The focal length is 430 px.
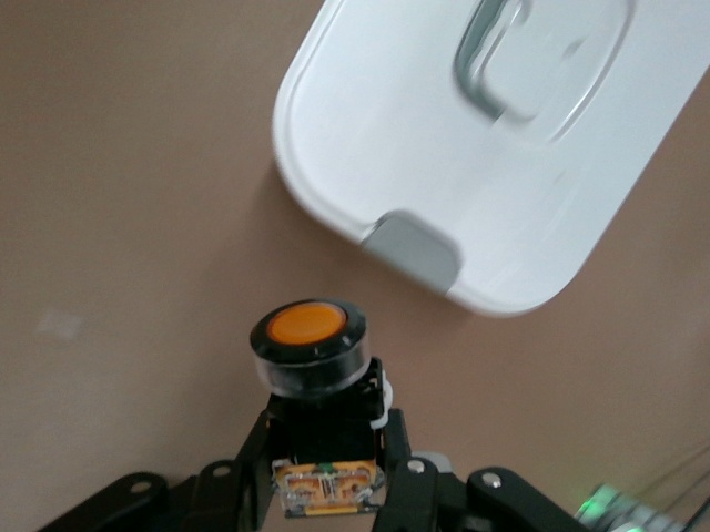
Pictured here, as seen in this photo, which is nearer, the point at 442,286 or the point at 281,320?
the point at 281,320

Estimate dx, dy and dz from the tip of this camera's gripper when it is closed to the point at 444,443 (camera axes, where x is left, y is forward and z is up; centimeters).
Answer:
(-10.9, 32.9, -13.7)

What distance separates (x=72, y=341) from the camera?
0.38 metres

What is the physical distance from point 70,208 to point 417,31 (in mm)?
310

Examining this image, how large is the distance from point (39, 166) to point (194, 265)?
0.14m

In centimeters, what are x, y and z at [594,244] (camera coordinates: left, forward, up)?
(-16.5, 29.9, 1.8)

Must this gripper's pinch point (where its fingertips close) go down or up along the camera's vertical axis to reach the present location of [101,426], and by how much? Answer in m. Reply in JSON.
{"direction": "down", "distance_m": 0.085}

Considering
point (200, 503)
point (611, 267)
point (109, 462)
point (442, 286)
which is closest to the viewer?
point (200, 503)

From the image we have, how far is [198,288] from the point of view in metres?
0.40

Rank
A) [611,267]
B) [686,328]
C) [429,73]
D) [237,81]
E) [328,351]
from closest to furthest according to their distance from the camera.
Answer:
1. [328,351]
2. [429,73]
3. [237,81]
4. [611,267]
5. [686,328]

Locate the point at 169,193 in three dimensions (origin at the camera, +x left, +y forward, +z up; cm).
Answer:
(16.5, 37.3, 6.7)

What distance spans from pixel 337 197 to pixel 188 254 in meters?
0.20

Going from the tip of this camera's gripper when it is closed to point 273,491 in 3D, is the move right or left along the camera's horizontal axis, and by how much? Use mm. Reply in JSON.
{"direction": "left", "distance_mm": 19}

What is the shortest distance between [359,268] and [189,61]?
0.771ft

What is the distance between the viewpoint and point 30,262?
0.36 metres

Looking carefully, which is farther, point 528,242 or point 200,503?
point 528,242

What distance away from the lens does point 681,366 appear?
21.62 inches

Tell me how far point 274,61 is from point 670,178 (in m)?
0.45

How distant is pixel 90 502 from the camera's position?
103mm

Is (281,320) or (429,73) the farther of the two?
(429,73)

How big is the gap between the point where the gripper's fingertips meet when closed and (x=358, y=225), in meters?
0.13

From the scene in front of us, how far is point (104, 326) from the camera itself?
0.38 metres

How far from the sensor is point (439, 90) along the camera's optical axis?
0.26 metres

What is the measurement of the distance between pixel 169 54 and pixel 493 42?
0.847 ft

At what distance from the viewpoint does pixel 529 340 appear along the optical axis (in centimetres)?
48.9

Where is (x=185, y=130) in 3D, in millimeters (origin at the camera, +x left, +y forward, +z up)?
(148, 366, 120)

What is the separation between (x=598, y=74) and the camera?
27.6 cm
